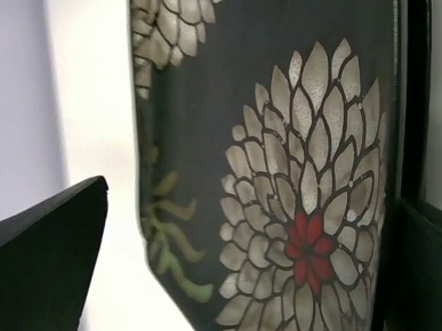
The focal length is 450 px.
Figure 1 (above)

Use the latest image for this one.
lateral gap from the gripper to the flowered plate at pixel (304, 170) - 2.6 cm to the right
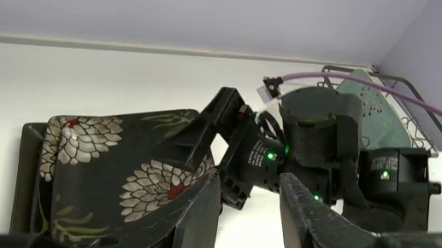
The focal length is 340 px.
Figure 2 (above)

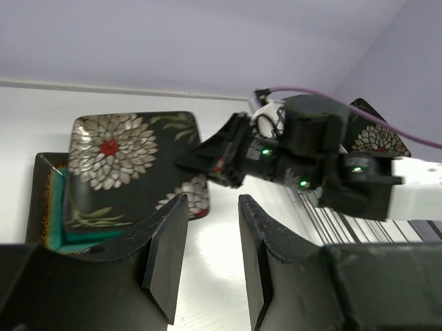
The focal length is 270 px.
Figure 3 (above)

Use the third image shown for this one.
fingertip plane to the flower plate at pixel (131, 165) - 16.5 cm
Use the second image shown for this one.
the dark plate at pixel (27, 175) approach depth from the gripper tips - 13.7 cm
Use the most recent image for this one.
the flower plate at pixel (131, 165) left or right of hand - left
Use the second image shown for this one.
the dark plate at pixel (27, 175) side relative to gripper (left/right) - left
